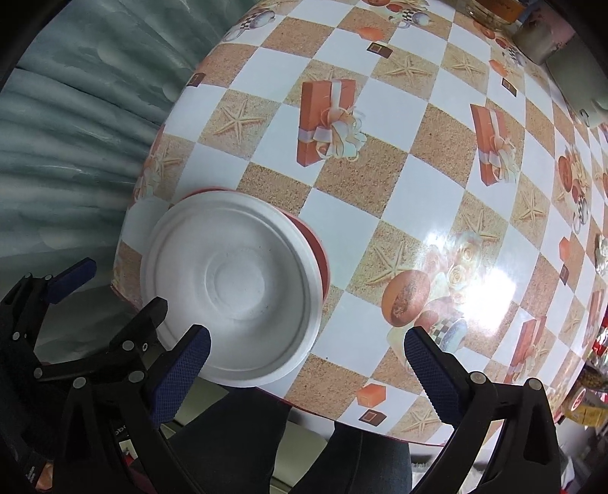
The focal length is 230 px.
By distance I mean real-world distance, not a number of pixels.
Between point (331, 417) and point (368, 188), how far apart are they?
24.0 cm

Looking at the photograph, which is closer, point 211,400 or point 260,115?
point 260,115

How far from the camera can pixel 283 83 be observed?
0.609 feet

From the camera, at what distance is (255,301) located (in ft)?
0.65

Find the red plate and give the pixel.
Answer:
[317, 247]

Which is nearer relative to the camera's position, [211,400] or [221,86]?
[221,86]

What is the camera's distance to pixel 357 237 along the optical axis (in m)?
0.20

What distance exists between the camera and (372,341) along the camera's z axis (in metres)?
0.21

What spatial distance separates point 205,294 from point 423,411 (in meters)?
0.27

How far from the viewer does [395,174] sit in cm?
18.7

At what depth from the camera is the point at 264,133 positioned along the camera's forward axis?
0.20m

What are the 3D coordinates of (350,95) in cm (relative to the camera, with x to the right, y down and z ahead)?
(4.2, -15.6, 18.1)

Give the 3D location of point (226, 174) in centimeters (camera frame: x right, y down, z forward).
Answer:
(-7.4, -8.0, 20.2)

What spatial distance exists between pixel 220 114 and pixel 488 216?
288mm

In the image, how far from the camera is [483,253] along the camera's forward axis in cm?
18.4

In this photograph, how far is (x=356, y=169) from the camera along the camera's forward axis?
0.628ft

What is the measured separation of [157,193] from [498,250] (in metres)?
0.36
